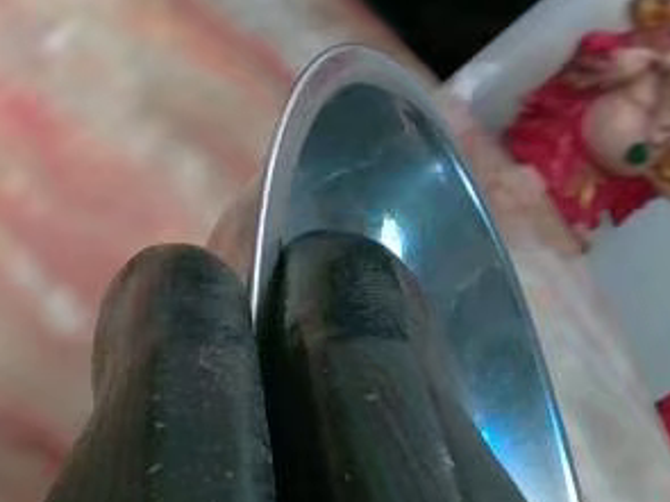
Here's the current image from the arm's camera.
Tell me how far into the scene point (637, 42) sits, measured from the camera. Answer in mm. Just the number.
1479
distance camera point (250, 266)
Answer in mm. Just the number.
99
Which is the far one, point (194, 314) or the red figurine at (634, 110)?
red figurine at (634, 110)
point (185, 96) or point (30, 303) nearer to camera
point (30, 303)
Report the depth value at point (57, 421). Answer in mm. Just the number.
202
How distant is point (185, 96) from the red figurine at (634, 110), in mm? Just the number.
1245
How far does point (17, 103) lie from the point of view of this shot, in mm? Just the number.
273
